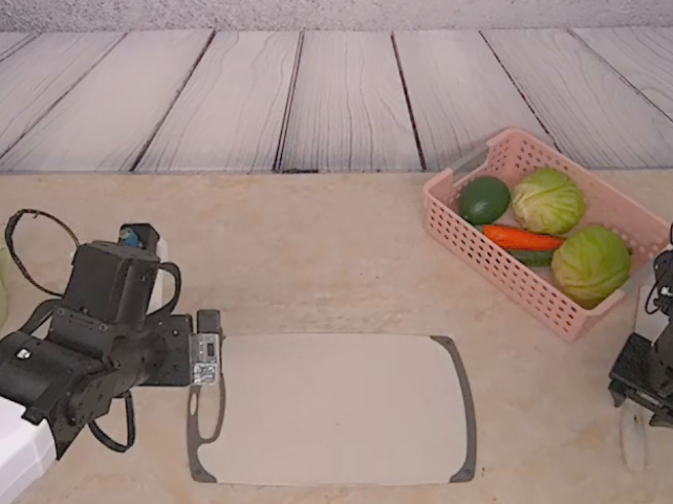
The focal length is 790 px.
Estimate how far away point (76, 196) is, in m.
1.23
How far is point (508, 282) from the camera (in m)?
1.06
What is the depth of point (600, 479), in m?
0.92
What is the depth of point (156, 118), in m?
1.19
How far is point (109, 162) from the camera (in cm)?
126.8
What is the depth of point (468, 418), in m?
0.96
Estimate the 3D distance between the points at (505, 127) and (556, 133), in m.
0.09
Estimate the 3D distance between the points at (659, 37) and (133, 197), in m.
0.79
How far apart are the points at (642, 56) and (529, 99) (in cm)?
16.0
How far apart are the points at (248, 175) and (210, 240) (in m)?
0.14
